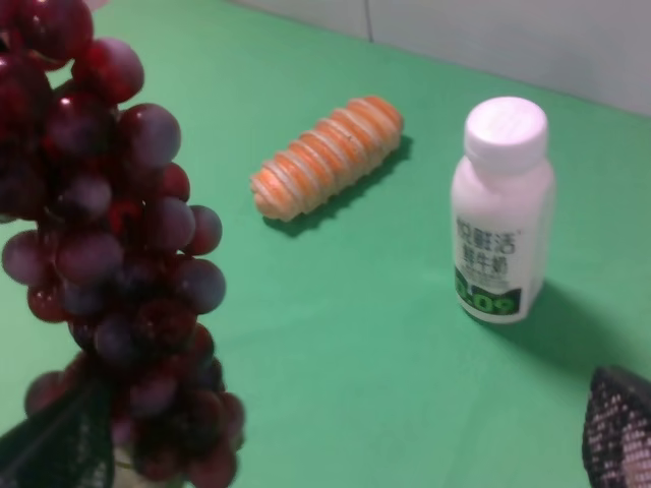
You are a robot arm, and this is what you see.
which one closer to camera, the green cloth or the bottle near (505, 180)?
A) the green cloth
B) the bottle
B)
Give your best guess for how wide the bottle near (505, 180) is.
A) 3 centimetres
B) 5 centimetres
B)
